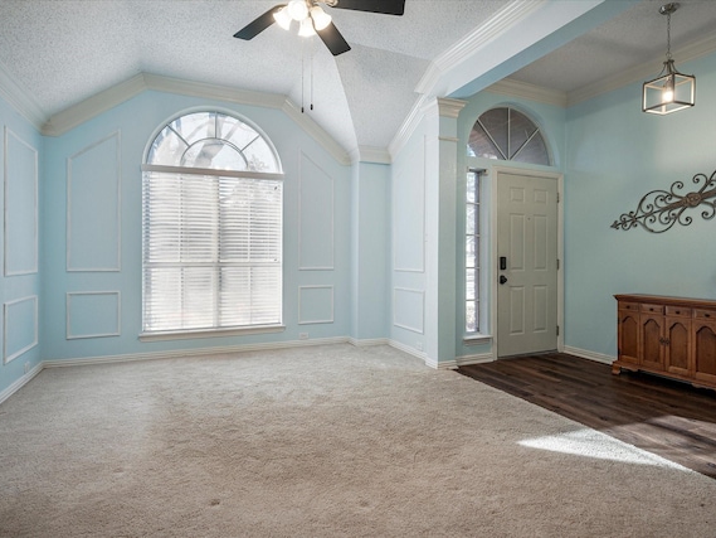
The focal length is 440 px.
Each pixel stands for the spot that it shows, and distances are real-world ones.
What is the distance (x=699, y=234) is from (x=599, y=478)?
294 centimetres

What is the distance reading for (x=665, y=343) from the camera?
3.96 metres

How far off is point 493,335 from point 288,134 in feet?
11.6

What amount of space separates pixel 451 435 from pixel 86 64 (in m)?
4.46

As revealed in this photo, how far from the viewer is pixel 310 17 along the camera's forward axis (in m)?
2.76

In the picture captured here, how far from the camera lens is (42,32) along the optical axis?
136 inches

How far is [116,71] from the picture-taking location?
4591mm

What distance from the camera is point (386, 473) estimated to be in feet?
7.83

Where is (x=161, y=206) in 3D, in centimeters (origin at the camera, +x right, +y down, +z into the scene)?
(-224, -72, 518)

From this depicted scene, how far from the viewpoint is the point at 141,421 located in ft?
10.5

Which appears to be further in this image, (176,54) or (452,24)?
(176,54)

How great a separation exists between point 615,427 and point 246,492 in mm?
2452

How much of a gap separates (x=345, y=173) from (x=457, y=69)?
7.28 feet

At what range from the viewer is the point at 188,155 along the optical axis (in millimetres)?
5302

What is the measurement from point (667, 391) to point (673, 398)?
0.74 feet

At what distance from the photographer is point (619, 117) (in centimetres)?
477

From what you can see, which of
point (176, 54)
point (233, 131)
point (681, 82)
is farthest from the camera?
point (233, 131)

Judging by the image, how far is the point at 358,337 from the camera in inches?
227

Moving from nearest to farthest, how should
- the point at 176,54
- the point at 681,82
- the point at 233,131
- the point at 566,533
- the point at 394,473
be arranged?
1. the point at 566,533
2. the point at 394,473
3. the point at 681,82
4. the point at 176,54
5. the point at 233,131

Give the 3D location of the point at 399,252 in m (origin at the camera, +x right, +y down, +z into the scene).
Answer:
(0.53, -0.21, 5.60)

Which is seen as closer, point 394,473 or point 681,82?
point 394,473

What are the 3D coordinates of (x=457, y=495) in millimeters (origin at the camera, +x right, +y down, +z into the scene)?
(485, 1102, 2146)

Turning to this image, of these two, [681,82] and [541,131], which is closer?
[681,82]
